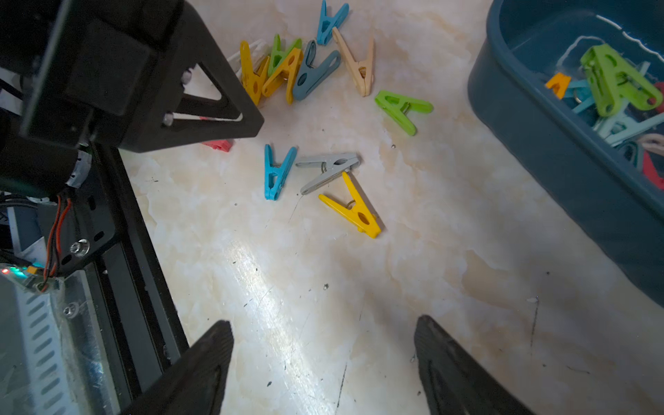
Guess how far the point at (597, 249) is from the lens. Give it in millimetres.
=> It's 165 millimetres away.
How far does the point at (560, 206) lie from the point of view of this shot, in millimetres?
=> Estimated at 172 millimetres.
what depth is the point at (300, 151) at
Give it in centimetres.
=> Somewhere near 22.1 centimetres.
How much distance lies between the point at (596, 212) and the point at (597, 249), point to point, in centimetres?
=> approx 4.0 centimetres
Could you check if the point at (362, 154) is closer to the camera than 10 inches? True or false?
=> true
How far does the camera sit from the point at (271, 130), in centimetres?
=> Somewhere near 23.2 centimetres.
